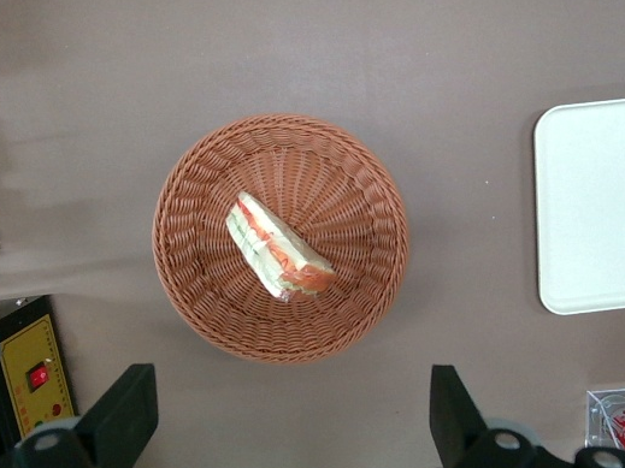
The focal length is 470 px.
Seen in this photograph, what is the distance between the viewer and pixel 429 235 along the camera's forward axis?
0.586 m

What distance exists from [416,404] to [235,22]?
541mm

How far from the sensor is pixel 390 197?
523 mm

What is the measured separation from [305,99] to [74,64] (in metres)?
0.278

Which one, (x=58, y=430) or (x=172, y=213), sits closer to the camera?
(x=58, y=430)

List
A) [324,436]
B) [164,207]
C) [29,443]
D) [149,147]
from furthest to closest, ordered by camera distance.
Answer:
[324,436]
[149,147]
[164,207]
[29,443]

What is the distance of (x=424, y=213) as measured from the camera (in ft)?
1.906

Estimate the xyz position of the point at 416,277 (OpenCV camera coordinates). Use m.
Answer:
(0.133, 0.056, 0.598)

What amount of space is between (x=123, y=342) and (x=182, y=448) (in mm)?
171

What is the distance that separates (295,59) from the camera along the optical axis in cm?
55.0

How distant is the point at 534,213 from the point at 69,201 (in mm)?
584

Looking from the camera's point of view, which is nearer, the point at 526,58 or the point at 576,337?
the point at 526,58

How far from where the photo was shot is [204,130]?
1.873 ft

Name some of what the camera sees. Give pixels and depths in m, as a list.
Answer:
- basket [189, 289]: 0.569 m
- sandwich [277, 247]: 0.486 m

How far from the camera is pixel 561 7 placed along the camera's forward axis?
0.527 meters

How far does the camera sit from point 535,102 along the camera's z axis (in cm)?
54.9

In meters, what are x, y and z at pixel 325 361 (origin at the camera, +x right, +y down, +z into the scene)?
(0.018, 0.169, 0.624)

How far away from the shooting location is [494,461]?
0.317 ft
